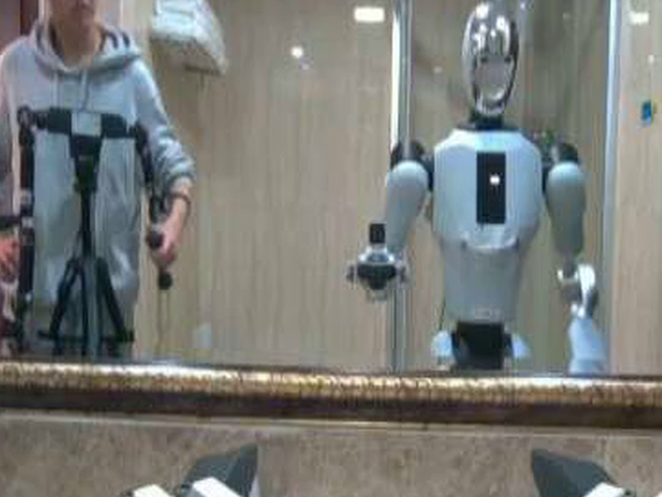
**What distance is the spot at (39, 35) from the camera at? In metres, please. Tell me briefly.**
The camera is separated from the spot at (39, 35) by 1.687 m.

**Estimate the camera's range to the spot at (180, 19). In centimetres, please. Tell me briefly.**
The depth of the spot at (180, 19) is 246.9 cm.

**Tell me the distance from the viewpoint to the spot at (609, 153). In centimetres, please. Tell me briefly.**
The spot at (609, 153) lies at roughly 220.0 cm from the camera.

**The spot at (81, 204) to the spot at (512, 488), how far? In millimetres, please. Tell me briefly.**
Going straight from the spot at (81, 204) to the spot at (512, 488) covers 1254 mm.

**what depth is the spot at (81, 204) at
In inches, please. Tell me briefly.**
The z-distance from the camera to the spot at (81, 204) is 61.2 in.

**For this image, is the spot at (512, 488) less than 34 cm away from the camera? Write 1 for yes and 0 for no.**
0

